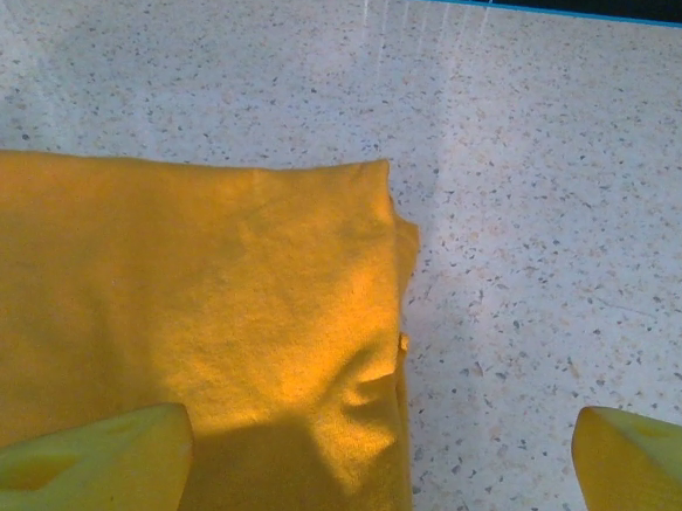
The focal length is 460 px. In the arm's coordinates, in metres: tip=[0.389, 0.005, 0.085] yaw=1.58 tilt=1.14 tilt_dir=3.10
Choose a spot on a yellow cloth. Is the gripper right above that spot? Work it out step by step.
Yellow cloth: at (229, 294)
Where the gripper would land: (358, 495)
Offset right in the image ≈ -0.054 m
Offset up in the image ≈ 0.074 m
Image right, in the arm's axes = (cos(yaw), sin(yaw)) = (cos(1.58), sin(1.58)) = (-0.009, 1.000)
Image up, in the arm's axes = (-sin(yaw), cos(yaw)) = (-1.000, -0.009)
Move = offset right × image right + offset up × image up = -0.054 × (-0.009, 1.000) + 0.074 × (-1.000, -0.009) = (-0.074, -0.055) m
New position = tip + move = (0.389, 0.005) + (-0.074, -0.055) = (0.315, -0.050) m
Length of the move = √((-0.074)² + (-0.055)²) = 0.092 m
Lined up (within 0.02 m)? 0.092 ≥ 0.02, so no
